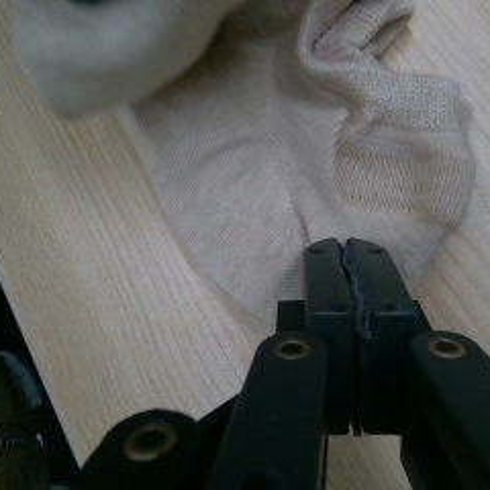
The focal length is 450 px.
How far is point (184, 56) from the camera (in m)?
0.116
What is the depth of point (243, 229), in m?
0.122
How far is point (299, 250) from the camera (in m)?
0.109
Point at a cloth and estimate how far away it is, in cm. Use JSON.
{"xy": [305, 143], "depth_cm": 11.9}
